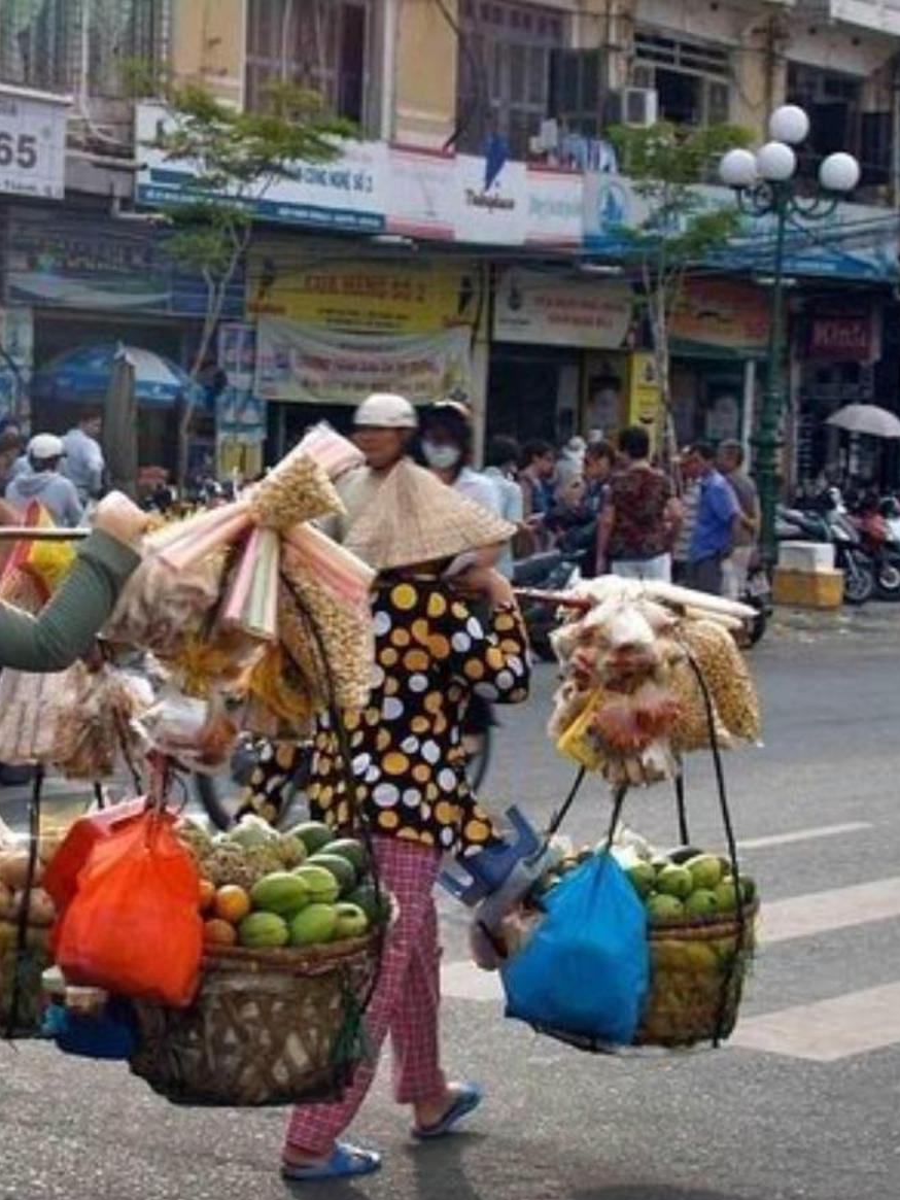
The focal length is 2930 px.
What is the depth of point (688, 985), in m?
6.812
